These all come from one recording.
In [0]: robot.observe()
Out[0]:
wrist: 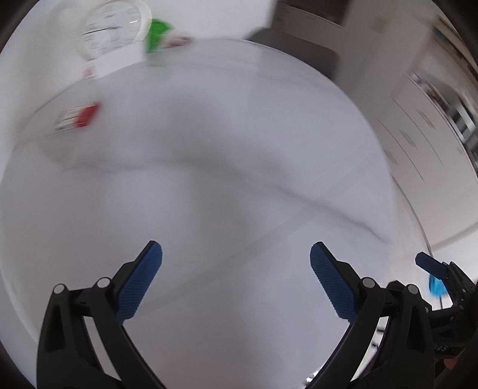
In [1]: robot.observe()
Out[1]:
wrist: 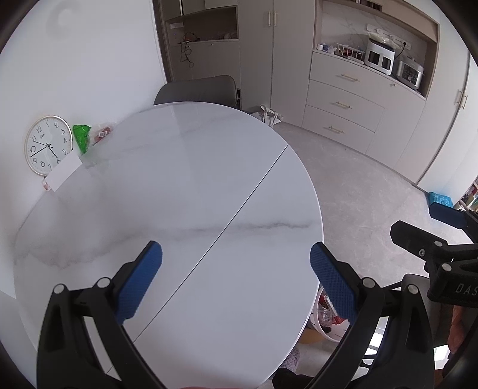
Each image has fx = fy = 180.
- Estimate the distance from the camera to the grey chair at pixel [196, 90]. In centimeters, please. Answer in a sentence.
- The depth is 85.5 cm.
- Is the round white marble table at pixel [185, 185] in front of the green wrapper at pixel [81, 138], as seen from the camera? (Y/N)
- Y
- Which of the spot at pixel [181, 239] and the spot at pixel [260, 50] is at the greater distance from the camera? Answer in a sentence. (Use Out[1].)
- I'd go with the spot at pixel [260, 50].
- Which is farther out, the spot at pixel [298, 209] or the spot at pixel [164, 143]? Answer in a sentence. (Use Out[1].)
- The spot at pixel [164, 143] is farther.
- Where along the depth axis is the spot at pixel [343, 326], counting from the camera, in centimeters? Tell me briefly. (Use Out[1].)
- About 48.2 cm.
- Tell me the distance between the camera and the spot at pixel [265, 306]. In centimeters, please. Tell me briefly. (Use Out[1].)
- 28.8 cm, roughly.
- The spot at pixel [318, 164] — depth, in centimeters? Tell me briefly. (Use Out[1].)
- 157.9 cm from the camera.
